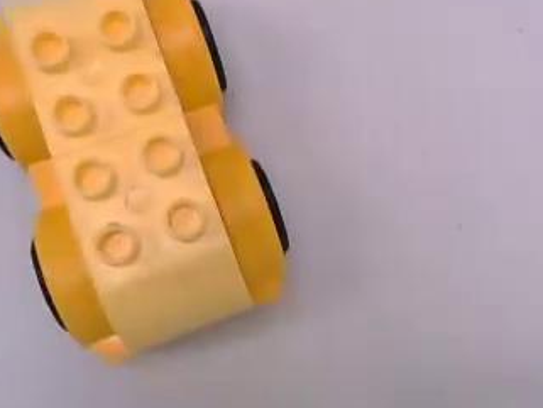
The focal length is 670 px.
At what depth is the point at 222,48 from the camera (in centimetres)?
20.1

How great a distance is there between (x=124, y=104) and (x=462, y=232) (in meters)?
0.10

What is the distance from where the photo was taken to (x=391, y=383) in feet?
0.62

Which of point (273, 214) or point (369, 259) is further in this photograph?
point (369, 259)

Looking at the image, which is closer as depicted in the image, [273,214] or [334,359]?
[273,214]

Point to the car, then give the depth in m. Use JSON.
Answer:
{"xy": [244, 217], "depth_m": 0.160}

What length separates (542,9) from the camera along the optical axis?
20.8cm

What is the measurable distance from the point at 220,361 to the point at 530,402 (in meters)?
0.09

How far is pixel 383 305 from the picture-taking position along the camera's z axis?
191mm

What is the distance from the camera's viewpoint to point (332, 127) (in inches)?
7.82

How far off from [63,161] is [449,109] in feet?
0.38

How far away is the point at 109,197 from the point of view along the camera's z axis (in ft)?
0.50

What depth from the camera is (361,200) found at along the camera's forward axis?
19.6cm

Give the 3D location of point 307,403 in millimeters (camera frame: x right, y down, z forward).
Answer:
(10, 56, 186)

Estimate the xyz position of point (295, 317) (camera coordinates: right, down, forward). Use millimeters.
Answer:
(7, 32, 189)

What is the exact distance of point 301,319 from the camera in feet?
0.62

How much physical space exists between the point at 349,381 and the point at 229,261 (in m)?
0.06
